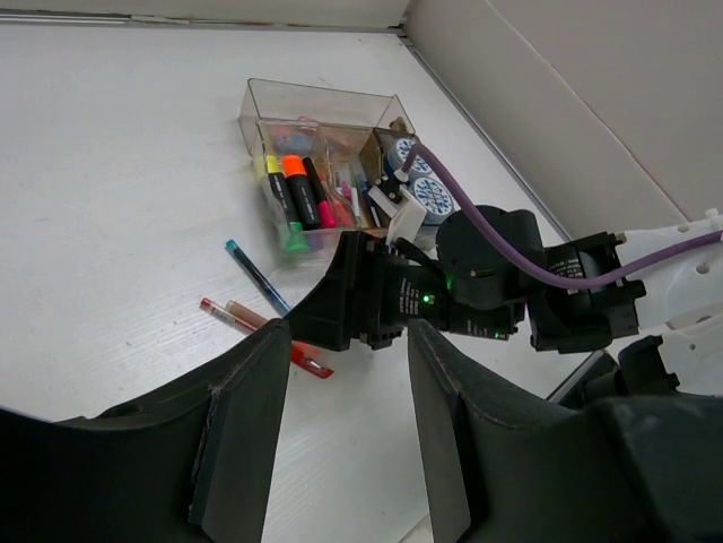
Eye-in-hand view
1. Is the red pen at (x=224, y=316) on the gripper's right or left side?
Left for the red pen at (x=224, y=316).
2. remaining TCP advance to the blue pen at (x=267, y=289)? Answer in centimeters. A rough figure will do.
Around 20 cm to go.
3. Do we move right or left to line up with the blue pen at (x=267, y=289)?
Left for the blue pen at (x=267, y=289).
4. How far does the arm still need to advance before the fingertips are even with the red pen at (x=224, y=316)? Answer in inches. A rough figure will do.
Roughly 6 in ahead of the tips.
